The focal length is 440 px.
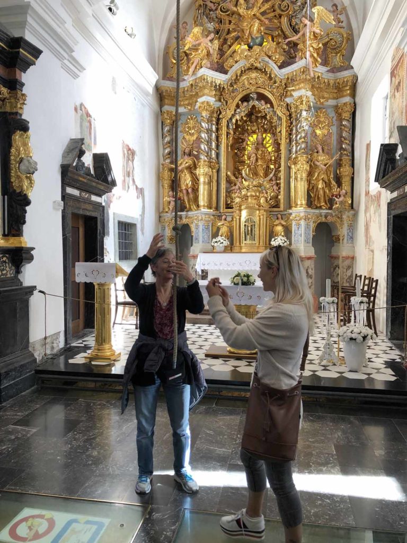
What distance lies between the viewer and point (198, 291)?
9.92ft

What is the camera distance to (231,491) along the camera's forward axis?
3.38m

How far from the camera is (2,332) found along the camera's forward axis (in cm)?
562

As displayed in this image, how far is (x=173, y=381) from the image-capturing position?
3105 mm

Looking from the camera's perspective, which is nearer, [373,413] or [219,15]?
[373,413]

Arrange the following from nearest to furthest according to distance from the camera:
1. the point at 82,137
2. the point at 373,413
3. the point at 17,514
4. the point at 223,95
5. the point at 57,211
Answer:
the point at 17,514, the point at 373,413, the point at 57,211, the point at 82,137, the point at 223,95

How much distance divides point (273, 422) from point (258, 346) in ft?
1.34

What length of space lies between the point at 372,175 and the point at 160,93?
7290 mm

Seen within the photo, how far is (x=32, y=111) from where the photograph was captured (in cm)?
644

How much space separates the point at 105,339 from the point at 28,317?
1154 millimetres

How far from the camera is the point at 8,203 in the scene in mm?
5914

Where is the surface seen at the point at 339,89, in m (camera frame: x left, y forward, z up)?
(-4.17, 13.55, 5.58)

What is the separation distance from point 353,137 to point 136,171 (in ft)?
22.2

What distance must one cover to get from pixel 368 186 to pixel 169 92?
706cm

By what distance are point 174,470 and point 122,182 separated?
8579mm

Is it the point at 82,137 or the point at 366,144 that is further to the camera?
the point at 366,144

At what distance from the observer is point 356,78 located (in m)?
13.2

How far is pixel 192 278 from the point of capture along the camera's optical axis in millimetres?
2896

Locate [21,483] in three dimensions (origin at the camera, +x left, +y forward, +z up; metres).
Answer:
(1.44, 3.49, -1.68)

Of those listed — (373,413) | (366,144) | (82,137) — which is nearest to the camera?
(373,413)

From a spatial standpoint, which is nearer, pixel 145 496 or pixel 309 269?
pixel 145 496

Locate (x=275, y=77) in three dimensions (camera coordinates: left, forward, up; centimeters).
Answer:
(-223, 1369, 602)

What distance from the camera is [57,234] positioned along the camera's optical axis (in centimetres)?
732
